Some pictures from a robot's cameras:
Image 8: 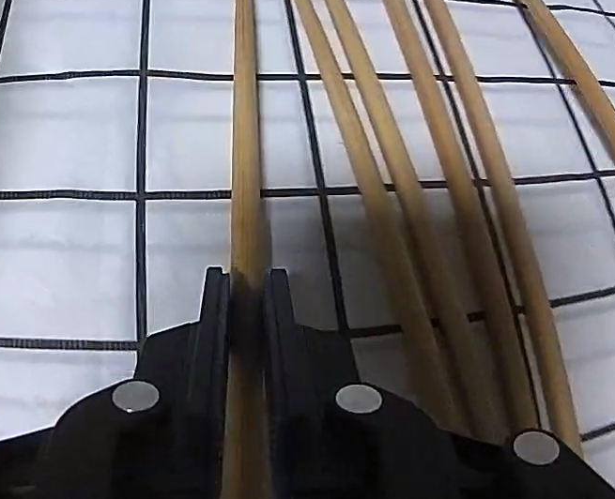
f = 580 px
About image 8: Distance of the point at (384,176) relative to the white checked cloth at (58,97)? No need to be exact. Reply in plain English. Estimated: 4 inches.
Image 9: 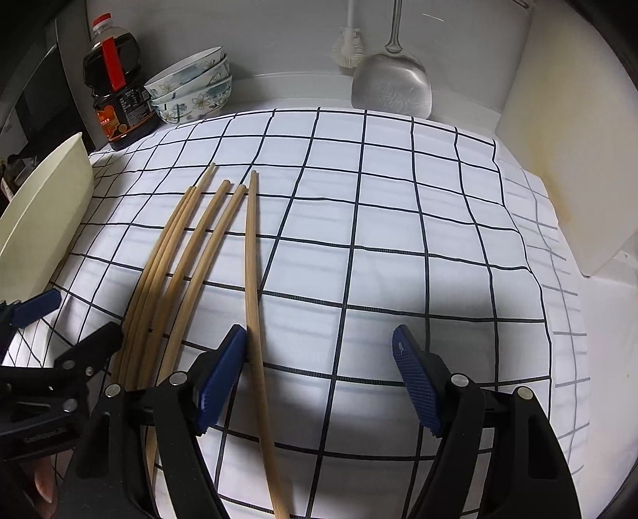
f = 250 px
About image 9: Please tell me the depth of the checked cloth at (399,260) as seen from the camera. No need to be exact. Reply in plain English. Somewhere near 6 inches.
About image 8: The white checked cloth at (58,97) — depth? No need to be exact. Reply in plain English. 6 inches, roughly.
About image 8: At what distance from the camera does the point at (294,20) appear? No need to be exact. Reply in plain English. Estimated at 7 inches.
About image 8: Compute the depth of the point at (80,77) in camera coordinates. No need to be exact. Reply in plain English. 6 inches.
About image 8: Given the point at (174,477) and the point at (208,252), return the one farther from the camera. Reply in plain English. The point at (208,252) is farther.
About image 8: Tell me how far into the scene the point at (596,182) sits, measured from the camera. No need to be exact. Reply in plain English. It's roughly 7 inches from the lens.
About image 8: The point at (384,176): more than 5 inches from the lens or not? Yes.
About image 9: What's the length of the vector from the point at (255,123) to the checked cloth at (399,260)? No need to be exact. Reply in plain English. Estimated: 8 inches.
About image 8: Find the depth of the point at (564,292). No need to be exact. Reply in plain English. Roughly 6 inches.
